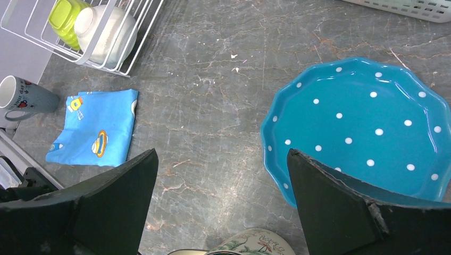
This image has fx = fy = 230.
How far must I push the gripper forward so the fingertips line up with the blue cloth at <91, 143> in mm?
168
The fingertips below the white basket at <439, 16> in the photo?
yes
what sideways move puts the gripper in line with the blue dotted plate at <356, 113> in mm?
159 right
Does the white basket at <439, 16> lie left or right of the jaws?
right
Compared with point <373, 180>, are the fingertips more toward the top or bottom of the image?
top
